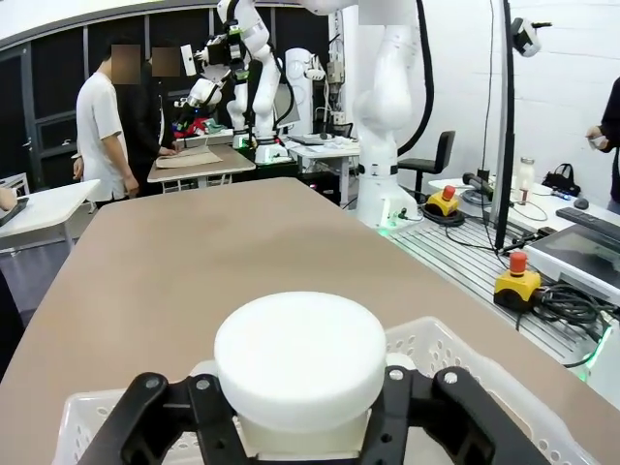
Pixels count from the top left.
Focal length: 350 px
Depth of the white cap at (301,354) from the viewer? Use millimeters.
95 millimeters.

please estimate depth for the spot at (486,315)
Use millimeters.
382 millimeters.

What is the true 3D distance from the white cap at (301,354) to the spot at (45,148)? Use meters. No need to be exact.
5.47 meters.

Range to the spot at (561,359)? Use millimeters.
456 millimeters.

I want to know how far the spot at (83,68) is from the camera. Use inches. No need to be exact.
145 inches.

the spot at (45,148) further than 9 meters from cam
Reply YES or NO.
NO.

